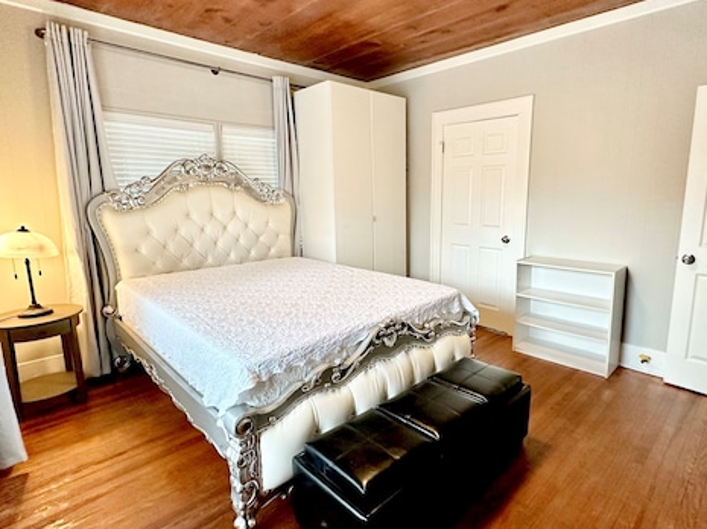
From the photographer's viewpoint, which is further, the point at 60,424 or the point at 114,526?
the point at 60,424

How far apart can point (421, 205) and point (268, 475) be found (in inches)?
130

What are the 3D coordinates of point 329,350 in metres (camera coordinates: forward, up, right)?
(1.83, -0.38, -0.10)

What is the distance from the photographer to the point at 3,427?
2.08 m

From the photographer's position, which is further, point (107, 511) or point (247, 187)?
point (247, 187)

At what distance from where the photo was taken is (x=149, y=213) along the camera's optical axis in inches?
128

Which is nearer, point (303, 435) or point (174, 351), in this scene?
point (303, 435)

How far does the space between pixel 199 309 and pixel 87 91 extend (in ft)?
6.09

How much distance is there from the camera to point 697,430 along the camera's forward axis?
216 centimetres

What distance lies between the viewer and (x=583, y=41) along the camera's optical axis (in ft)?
9.39

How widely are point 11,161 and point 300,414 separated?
8.54 ft

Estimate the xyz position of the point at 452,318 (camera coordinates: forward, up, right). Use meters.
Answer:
(2.44, -0.33, 0.63)

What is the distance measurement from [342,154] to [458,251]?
1.52 m

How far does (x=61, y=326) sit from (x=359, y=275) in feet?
6.15

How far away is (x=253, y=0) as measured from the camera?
8.81ft

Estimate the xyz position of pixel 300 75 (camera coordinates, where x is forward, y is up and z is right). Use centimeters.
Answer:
(406, 191, -51)

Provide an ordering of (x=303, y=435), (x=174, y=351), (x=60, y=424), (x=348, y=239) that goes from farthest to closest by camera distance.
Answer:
1. (x=348, y=239)
2. (x=60, y=424)
3. (x=174, y=351)
4. (x=303, y=435)

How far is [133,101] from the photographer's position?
320 centimetres

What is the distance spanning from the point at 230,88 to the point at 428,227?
234 centimetres

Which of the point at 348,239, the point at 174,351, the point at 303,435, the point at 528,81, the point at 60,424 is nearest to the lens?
the point at 303,435

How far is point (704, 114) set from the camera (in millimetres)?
2310

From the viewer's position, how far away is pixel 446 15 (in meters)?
2.82

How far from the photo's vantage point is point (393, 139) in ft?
13.8
